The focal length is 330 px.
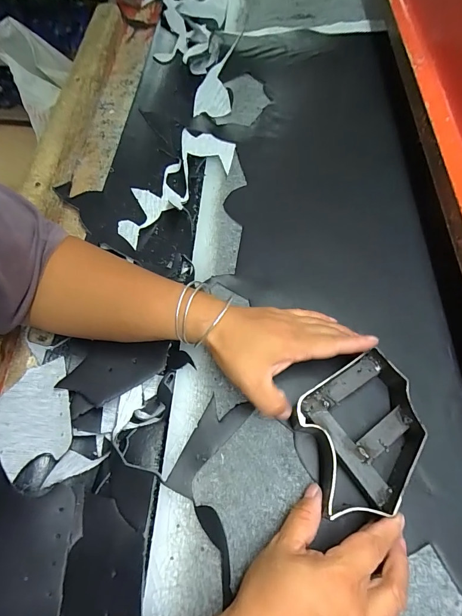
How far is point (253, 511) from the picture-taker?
28.1 centimetres

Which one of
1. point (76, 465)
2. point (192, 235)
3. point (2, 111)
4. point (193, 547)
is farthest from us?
point (2, 111)

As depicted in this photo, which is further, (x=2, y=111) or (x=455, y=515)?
(x=2, y=111)

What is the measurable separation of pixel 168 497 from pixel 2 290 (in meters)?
0.22

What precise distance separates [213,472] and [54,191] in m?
0.40

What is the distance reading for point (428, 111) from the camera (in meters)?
0.45

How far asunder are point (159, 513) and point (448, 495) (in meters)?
0.26

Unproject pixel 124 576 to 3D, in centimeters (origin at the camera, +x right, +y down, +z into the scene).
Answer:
(-8.8, 22.1, 25.9)

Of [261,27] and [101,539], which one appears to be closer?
[101,539]

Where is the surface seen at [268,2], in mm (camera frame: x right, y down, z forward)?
(73, -603, 705)

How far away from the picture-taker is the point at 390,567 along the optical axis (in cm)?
24.3

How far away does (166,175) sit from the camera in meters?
0.51

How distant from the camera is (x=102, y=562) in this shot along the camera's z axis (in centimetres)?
26.6

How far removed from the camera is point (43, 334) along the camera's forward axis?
1.213 ft

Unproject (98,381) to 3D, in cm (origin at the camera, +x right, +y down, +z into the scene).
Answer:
(-13.4, 7.5, 33.0)

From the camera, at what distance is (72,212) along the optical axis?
0.45 meters

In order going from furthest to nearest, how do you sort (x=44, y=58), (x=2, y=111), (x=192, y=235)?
(x=2, y=111)
(x=44, y=58)
(x=192, y=235)

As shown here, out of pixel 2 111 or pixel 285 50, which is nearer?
pixel 285 50

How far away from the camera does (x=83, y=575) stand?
0.862 ft

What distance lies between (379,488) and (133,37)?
2.604ft

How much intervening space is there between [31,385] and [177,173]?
1.182 ft

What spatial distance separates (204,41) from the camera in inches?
25.13

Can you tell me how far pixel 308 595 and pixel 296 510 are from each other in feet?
0.19
